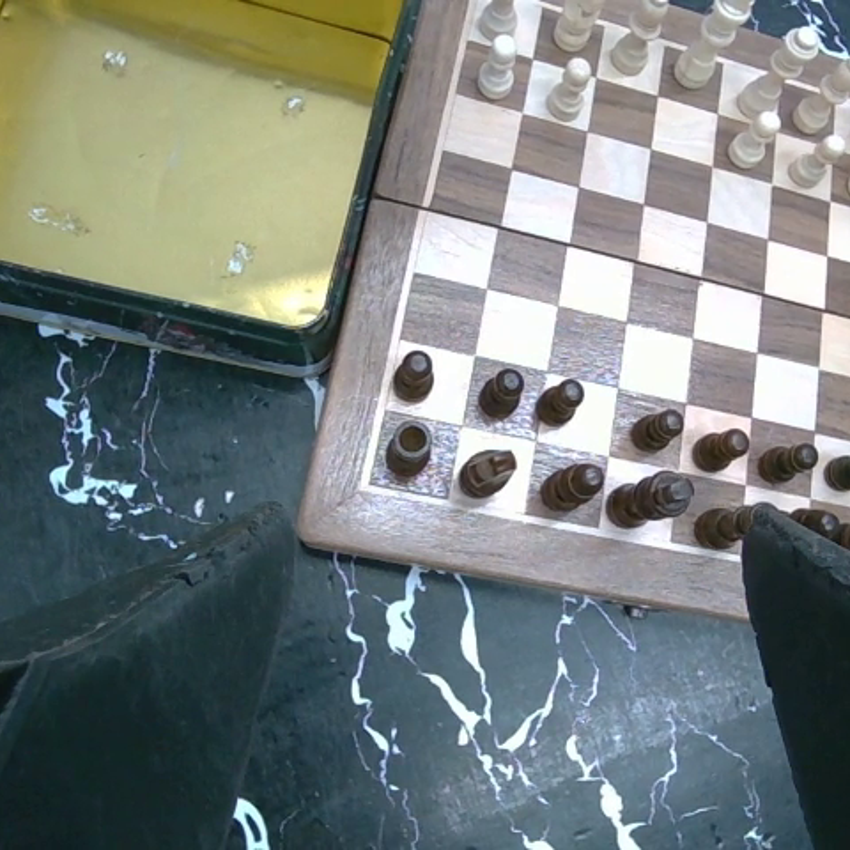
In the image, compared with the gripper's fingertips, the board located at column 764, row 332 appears higher.
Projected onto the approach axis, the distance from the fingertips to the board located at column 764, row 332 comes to 171 millimetres.
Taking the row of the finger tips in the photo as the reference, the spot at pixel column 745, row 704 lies below it.
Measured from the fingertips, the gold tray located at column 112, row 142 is 281 millimetres away.
